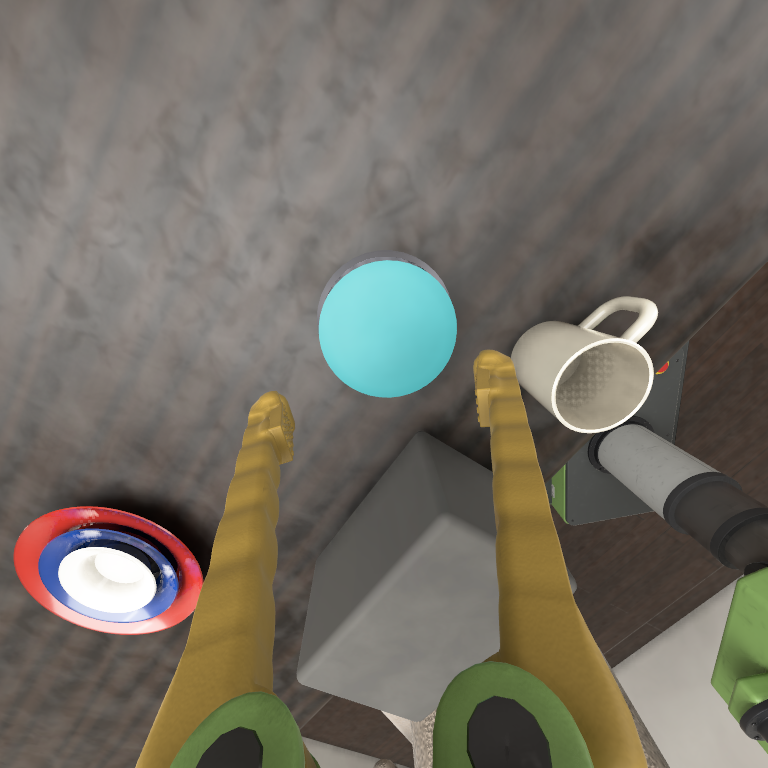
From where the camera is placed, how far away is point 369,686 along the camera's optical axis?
28.8cm

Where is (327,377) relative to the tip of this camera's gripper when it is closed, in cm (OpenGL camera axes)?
(-5.4, 1.1, -14.6)

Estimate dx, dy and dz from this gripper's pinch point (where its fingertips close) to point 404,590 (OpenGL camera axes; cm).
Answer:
(1.7, -15.2, -7.3)

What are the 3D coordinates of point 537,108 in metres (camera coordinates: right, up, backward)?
(0.118, 0.211, -0.249)

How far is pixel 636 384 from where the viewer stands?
0.254 meters

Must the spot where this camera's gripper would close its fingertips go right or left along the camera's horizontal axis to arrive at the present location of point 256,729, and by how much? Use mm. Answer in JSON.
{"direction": "left", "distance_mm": 16}

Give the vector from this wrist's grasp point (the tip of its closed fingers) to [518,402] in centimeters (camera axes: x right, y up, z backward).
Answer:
(5.0, -0.3, 5.6)

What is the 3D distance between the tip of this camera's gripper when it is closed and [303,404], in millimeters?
176

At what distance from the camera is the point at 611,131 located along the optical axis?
25.6 centimetres

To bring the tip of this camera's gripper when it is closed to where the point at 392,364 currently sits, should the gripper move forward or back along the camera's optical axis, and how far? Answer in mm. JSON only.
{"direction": "forward", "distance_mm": 92}

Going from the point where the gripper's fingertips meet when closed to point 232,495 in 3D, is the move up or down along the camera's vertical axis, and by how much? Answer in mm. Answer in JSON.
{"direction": "down", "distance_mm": 30}

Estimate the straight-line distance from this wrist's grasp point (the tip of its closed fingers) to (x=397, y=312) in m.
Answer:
0.097

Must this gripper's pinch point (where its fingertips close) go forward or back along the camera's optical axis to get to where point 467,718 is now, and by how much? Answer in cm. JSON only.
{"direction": "back", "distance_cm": 13.2}

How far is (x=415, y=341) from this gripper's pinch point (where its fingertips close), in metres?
0.097

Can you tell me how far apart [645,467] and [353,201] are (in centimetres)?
93.1

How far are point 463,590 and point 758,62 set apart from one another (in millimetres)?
457

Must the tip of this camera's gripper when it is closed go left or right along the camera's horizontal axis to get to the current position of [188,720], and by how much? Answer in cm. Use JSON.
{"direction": "left", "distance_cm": 2.8}

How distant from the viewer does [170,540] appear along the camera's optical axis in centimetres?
35.2

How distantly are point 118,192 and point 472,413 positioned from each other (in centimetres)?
36.3

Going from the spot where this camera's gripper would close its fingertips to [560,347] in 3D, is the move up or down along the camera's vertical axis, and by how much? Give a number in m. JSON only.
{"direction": "up", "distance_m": 0.032}
